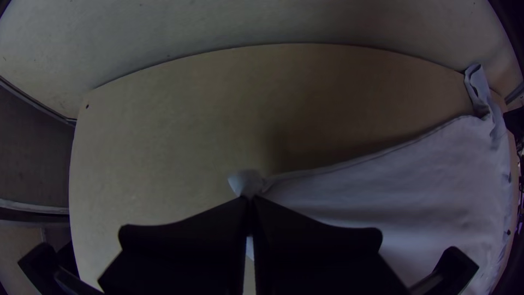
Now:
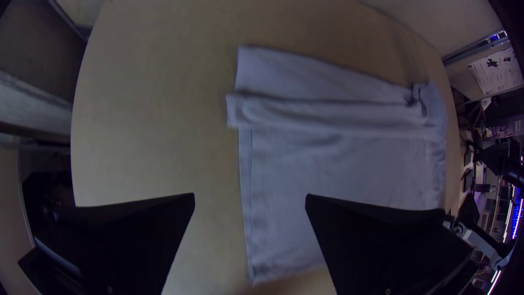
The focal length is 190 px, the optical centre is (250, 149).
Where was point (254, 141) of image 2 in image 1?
out of view
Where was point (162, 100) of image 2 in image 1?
out of view
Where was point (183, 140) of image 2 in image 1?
out of view
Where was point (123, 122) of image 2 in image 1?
out of view
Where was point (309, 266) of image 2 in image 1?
out of view
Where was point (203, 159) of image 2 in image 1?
out of view
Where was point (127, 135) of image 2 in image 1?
out of view
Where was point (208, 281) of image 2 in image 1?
out of view
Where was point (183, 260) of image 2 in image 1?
out of view
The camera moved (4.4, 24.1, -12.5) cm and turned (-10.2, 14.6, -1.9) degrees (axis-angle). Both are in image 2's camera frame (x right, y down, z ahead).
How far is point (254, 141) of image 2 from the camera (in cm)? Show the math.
Match in image 1: out of view, so can't triangulate
Depth ~ 26.6 cm
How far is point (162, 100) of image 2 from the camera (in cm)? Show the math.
Match in image 1: out of view, so can't triangulate
Depth ~ 24.9 cm
